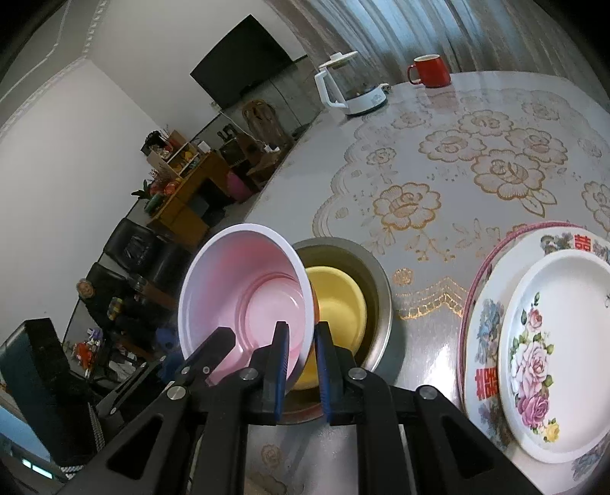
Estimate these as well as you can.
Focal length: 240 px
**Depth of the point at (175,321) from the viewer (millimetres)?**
2204

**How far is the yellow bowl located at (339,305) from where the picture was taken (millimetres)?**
227

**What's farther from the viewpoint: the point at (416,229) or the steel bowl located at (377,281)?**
point at (416,229)

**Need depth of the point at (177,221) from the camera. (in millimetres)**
2345

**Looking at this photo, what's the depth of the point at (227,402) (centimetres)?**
6.1

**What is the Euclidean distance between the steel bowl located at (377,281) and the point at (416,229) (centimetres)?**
11.0

